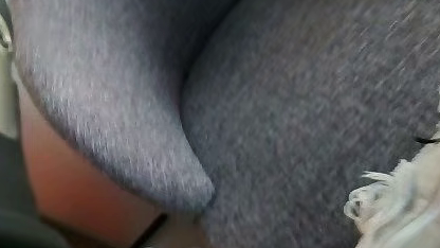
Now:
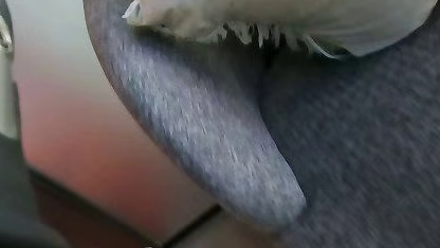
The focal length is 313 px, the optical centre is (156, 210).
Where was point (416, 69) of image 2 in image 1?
[280, 74]
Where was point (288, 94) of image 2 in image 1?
[199, 102]
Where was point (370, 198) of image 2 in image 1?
[253, 181]
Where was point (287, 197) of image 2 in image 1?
[197, 189]
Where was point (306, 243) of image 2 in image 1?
[215, 222]
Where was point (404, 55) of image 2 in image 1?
[273, 63]
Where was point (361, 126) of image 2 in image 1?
[246, 124]
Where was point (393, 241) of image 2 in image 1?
[268, 210]
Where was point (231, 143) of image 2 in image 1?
[145, 152]
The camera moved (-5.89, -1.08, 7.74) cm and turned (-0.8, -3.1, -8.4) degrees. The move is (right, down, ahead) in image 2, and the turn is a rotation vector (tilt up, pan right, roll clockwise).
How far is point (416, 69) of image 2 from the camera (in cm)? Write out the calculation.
Match in image 1: (280, 74)
Lens distortion: small
With the camera's turn undone = (280, 74) rotated by (0.8, 3.1, 8.4) degrees = (320, 87)
Disparity in x = 320 − 416 = -96 px
Pixels from centre = 320 − 156 = 164 px
Depth = (focal length × move right − pixels from centre × move ahead) / disparity = (313 × (-5.89) − 164 × 7.74) / (-96) = (-1843.57 − 1269.36) / (-96) = -3112.93 / (-96) = 32.4 cm
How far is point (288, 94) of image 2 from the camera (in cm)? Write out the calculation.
Match in image 1: (199, 102)
Lens distortion: small
With the camera's turn undone = (199, 102) rotated by (0.8, 3.1, 8.4) degrees = (233, 105)
Disparity in x = 233 − 288 = -55 px
Pixels from centre = 233 − 156 = 77 px
Depth = (focal length × move right − pixels from centre × move ahead) / disparity = (313 × (-5.89) − 77 × 7.74) / (-55) = (-1843.57 − 595.98) / (-55) = -2439.55 / (-55) = 44.4 cm
